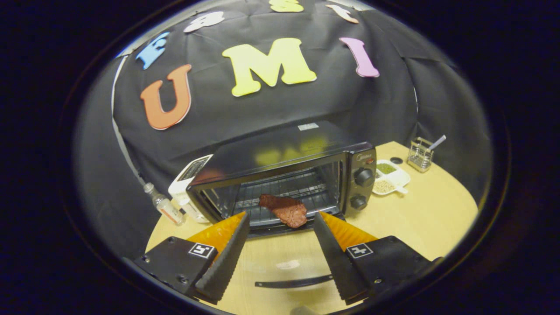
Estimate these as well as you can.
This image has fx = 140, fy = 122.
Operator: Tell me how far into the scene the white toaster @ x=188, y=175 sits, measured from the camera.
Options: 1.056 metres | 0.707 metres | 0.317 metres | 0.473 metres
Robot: 0.317 metres
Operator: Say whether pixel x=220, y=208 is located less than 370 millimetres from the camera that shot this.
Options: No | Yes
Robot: Yes
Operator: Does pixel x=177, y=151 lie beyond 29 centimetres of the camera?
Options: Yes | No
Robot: Yes
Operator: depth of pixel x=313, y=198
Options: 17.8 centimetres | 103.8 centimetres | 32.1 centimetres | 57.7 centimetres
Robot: 32.1 centimetres
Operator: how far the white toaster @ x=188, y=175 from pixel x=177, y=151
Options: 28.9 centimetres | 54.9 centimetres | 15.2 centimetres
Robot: 28.9 centimetres
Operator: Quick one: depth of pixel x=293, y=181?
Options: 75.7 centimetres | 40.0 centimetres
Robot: 40.0 centimetres
